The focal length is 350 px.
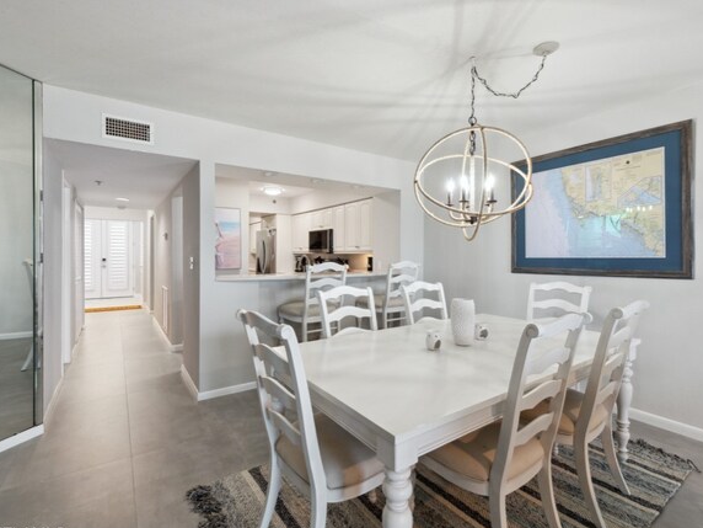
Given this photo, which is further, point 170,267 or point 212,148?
point 170,267

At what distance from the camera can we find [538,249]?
3.16m

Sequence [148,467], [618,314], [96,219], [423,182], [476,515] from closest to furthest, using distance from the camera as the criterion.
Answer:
1. [618,314]
2. [476,515]
3. [148,467]
4. [423,182]
5. [96,219]

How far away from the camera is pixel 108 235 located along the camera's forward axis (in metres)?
8.53

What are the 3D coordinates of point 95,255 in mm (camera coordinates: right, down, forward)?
(-5900, -211, 8350)

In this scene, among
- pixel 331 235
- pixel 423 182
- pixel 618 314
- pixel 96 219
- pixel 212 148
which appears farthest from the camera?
pixel 96 219

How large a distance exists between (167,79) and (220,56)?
0.52 metres

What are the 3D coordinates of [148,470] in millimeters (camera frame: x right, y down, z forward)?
(-1157, 1178, 2082)

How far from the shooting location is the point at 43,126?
2.45 m

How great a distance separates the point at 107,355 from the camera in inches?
174

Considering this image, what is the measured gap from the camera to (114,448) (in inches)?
91.8

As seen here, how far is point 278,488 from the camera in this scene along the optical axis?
1531 mm

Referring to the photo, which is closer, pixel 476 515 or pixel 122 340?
pixel 476 515

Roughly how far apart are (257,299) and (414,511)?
7.27 ft

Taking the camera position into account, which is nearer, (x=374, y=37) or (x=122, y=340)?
(x=374, y=37)

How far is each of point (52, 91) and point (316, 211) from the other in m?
4.25

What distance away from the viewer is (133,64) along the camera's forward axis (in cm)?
216

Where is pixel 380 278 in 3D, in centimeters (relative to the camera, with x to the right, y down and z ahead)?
(37, 18, 428)

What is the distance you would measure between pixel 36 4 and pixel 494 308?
3852 mm

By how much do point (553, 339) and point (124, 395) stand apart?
346cm

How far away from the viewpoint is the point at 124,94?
2554 mm

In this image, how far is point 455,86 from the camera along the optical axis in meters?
2.34

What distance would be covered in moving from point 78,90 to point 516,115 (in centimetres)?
331
